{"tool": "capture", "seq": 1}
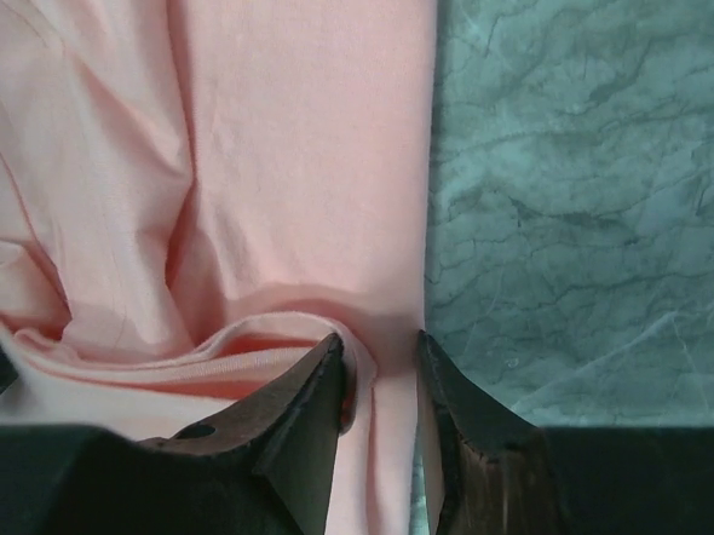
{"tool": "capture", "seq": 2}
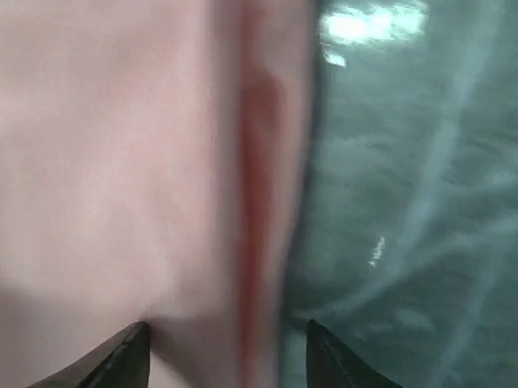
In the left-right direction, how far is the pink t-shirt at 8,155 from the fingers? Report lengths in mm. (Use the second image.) It comes to 62 mm left.
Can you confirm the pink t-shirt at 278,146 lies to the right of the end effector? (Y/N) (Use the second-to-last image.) N.
